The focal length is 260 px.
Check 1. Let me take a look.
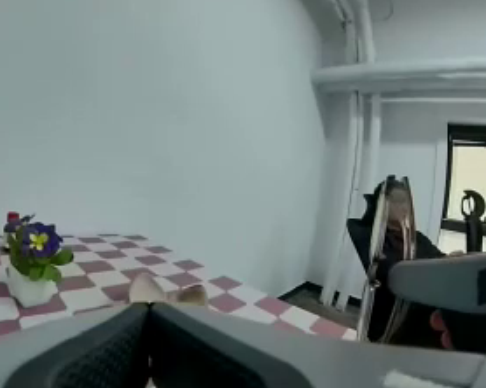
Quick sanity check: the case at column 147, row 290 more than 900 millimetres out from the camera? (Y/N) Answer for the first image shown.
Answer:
N
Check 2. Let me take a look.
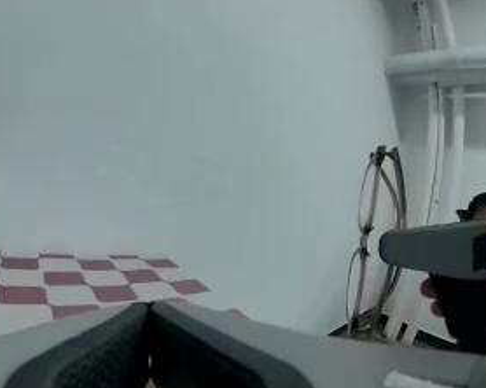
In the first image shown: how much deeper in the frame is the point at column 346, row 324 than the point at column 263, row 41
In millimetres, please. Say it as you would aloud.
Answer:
Five hundred ninety-three millimetres
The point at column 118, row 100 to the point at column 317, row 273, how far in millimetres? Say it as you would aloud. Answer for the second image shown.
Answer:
One thousand two hundred ninety-seven millimetres
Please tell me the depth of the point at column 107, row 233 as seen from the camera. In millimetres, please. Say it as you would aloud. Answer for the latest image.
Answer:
Six hundred seventeen millimetres
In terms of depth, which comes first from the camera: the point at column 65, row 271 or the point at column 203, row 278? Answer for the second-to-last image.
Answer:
The point at column 65, row 271
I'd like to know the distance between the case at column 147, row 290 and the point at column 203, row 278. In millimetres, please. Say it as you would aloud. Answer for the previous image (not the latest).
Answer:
Two hundred sixteen millimetres
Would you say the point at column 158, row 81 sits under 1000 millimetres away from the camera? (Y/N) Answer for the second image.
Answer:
Y
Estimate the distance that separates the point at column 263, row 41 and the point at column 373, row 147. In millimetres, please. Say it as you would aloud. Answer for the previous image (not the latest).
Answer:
One thousand three hundred seventeen millimetres
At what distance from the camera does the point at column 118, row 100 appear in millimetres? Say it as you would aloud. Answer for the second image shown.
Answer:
Five hundred eighty-five millimetres
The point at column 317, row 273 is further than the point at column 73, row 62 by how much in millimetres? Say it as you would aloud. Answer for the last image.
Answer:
Nine hundred sixty-three millimetres
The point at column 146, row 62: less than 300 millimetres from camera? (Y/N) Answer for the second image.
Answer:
N
